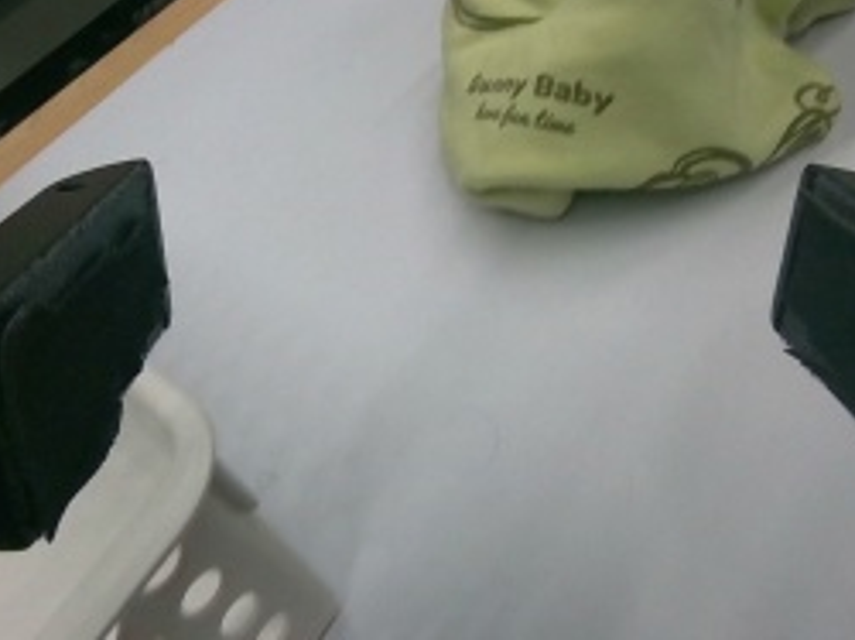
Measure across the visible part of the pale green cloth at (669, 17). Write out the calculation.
Actual span ≈ 12.7 cm
Edges: (446, 17), (815, 17)
Apparent span = 815 - 446 = 369 px
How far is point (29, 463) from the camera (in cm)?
7.0
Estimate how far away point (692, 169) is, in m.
0.21
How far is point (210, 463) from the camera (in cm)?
12.3
